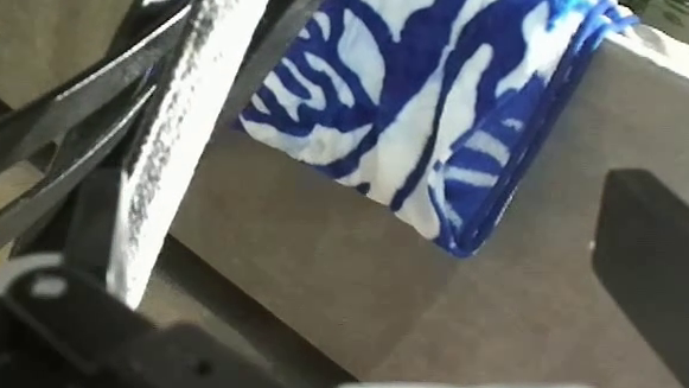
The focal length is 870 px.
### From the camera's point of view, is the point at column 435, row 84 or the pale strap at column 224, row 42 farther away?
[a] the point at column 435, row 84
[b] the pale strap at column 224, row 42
a

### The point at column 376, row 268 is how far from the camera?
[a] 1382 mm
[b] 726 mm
a

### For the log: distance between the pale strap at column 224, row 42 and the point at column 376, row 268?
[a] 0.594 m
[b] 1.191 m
b

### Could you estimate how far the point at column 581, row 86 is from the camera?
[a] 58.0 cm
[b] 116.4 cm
b

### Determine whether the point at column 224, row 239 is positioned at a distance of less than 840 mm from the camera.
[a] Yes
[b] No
b

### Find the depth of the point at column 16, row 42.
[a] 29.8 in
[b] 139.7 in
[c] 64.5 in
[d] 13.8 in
c

